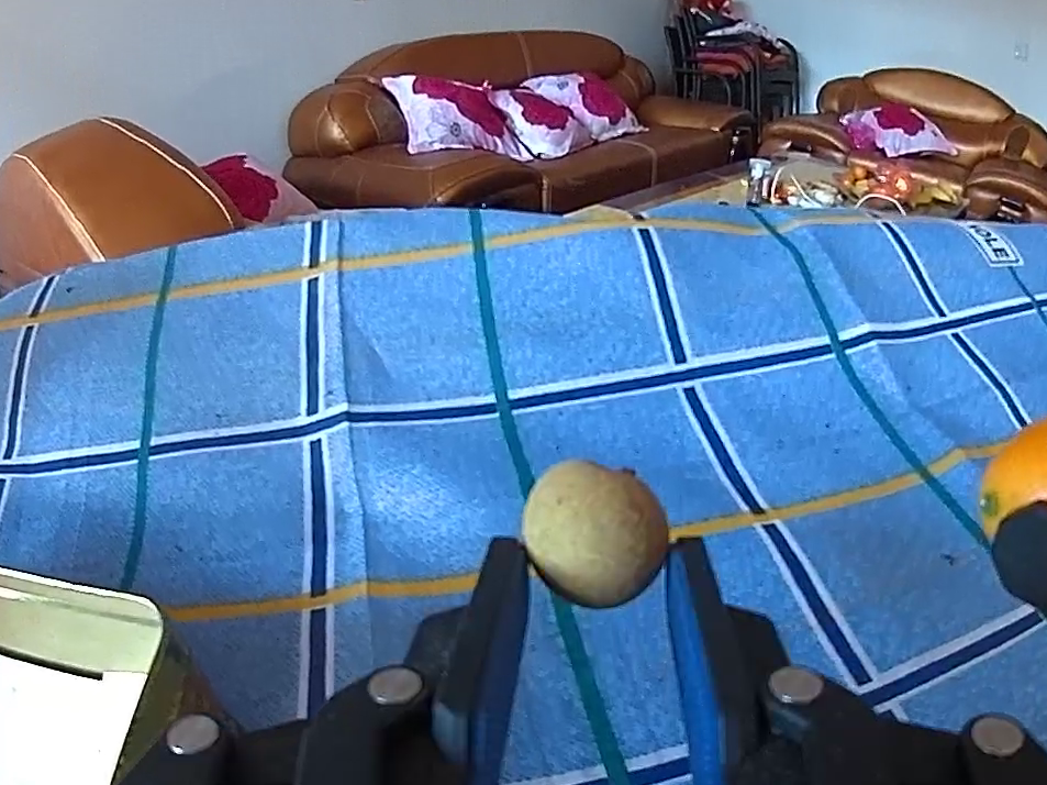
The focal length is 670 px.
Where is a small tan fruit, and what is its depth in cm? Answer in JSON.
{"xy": [593, 522], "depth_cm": 11.1}
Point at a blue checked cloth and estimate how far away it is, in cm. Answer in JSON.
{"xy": [282, 433], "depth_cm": 24.6}
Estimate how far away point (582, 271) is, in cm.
29.7
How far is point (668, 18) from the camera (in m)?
3.905
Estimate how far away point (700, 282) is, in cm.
30.3
